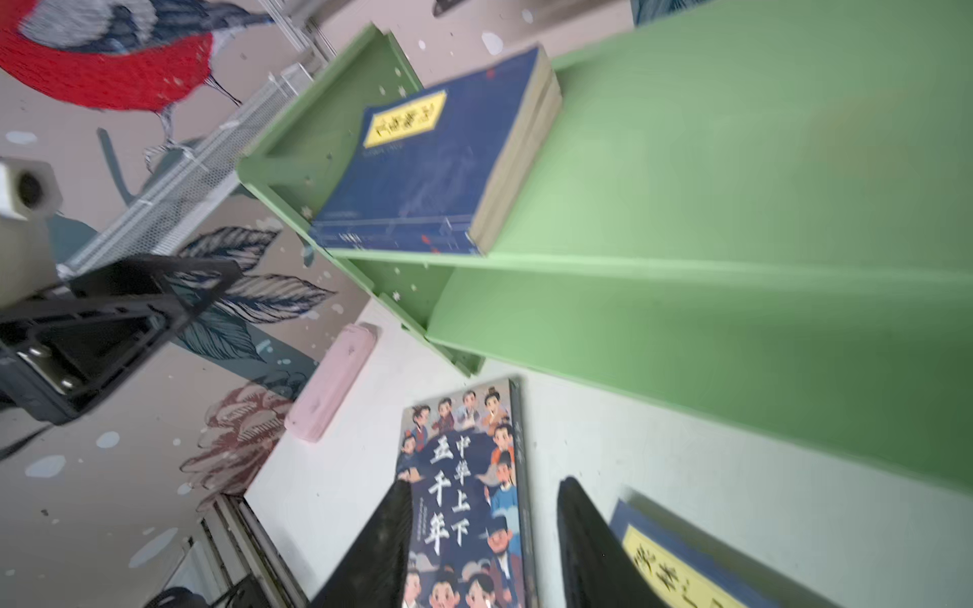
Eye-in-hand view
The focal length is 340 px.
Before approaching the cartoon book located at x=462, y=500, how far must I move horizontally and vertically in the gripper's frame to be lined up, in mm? 21 left, then 271 down
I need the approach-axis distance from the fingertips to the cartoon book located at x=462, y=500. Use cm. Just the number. 18.2
